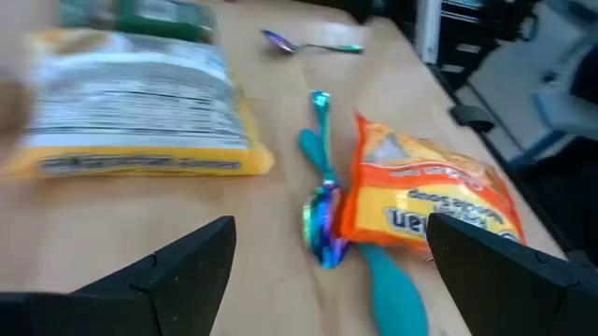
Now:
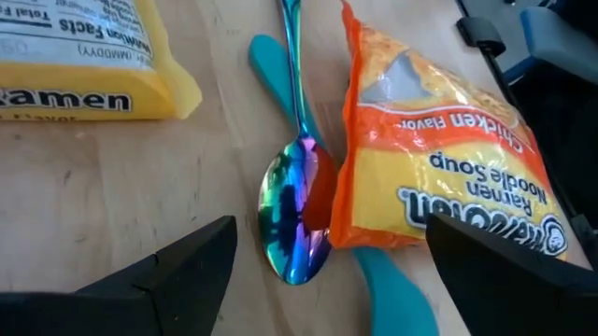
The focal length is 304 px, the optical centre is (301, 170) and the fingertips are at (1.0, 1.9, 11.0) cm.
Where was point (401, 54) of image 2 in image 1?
[389, 134]
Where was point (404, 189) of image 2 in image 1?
[388, 209]
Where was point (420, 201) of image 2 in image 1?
[399, 215]
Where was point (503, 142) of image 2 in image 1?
[464, 183]
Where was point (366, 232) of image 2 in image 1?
[364, 231]
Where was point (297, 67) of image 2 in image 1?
[326, 145]
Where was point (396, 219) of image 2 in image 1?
[383, 224]
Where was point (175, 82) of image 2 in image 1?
[262, 155]
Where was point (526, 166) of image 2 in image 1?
[484, 199]
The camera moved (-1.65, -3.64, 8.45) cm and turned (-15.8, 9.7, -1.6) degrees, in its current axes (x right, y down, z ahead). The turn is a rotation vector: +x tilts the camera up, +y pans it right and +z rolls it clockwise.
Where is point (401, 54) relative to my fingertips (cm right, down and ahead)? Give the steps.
Match in image 1: (389, 134)
Lens distortion: small
With the camera's turn undone = (389, 134) rotated by (15.8, -9.7, 1.6) degrees = (342, 48)
Disparity in x = 342 - 401 = -59 px
Pixels from centre = 342 - 301 = 41 px
Depth = (focal length * move right - pixels from centre * move ahead) / disparity = (304 * (-1.65) - 41 * 8.45) / (-59) = (-501.6 - 346.45) / (-59) = -848.05 / (-59) = 14.4 cm
Right of the camera = (x - centre x) * depth / focal length = (401 - 301) * 14.4 / 304 = 4.7 cm
Down from the camera = (y - centre y) * depth / focal length = (54 - 170) * 14.4 / 304 = -5.5 cm
From the fingertips = (right, down, depth) - fingertips = (4.7, -5.5, 14.4) - (1.0, 1.9, 11.0) = (3.7, -7.4, 3.4) cm
Is that point where the fingertips would close? no
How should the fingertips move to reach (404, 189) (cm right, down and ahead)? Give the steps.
Match in image 1: (388, 209)
Lens distortion: small
With the camera's turn undone = (388, 209) rotated by (15.8, -9.7, 1.6) degrees = (334, 126)
Disparity in x = 334 - 404 = -70 px
Pixels from centre = 334 - 301 = 33 px
Depth = (focal length * move right - pixels from centre * move ahead) / disparity = (304 * (-1.65) - 33 * 8.45) / (-70) = (-501.6 - 278.85) / (-70) = -780.45 / (-70) = 11.1 cm
Right of the camera = (x - centre x) * depth / focal length = (404 - 301) * 11.1 / 304 = 3.8 cm
Down from the camera = (y - centre y) * depth / focal length = (189 - 170) * 11.1 / 304 = 0.7 cm
From the fingertips = (right, down, depth) - fingertips = (3.8, 0.7, 11.1) - (1.0, 1.9, 11.0) = (2.8, -1.2, 0.1) cm
Is that point where the fingertips would close? maybe
